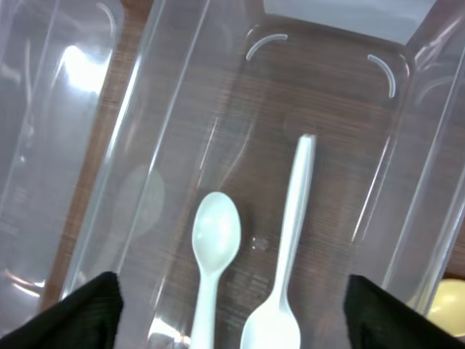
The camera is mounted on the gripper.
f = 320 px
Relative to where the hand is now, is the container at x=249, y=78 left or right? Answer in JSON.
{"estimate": "right"}
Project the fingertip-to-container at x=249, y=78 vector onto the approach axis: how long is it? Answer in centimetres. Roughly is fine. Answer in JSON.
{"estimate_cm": 16}
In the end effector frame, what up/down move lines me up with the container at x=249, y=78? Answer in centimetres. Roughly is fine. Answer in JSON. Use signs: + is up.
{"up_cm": 4}
